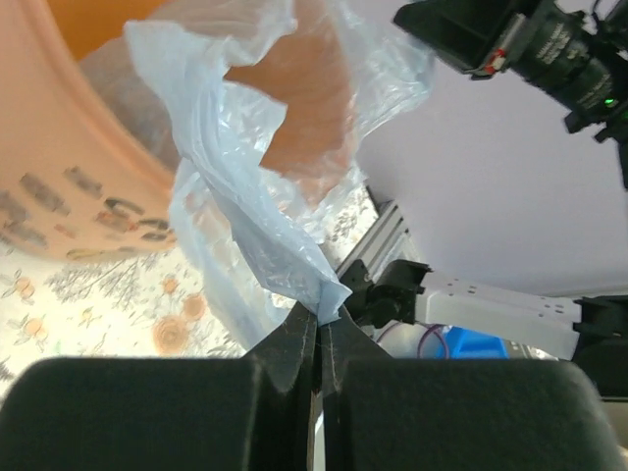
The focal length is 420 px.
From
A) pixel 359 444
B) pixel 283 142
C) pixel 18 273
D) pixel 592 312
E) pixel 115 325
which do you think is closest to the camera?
pixel 359 444

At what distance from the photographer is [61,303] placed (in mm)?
375

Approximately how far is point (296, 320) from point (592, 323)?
496 mm

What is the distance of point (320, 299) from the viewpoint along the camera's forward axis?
4.66 inches

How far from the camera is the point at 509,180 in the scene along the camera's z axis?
30.16 inches

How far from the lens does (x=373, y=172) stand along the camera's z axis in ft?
2.908

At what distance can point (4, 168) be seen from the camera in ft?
0.849

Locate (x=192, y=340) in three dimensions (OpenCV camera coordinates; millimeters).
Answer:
(-133, 116, 466)

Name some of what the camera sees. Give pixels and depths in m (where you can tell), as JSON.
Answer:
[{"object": "film", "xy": [243, 148]}, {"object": "bin", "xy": [18, 148], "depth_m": 0.237}]

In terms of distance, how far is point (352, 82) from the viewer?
0.326m

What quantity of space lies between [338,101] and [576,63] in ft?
0.664

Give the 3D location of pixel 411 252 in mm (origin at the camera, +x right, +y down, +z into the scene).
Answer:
(212, 37, 908)

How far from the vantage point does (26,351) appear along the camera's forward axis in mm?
349

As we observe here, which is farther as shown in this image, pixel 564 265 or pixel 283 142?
pixel 564 265

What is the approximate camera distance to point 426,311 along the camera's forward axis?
1.846ft

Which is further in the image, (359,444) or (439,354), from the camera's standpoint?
(439,354)

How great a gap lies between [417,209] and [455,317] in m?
0.377

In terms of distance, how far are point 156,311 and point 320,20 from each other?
319mm
